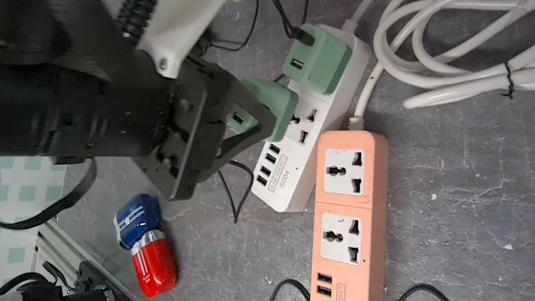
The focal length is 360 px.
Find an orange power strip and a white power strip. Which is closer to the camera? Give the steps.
Orange power strip: at (346, 238), depth ≈ 28.3 cm
White power strip: at (298, 165), depth ≈ 31.9 cm
Compare the depths: 28.3 < 31.9
Answer: orange power strip
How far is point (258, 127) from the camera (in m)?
0.263
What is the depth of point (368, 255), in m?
0.271
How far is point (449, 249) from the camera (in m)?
0.263
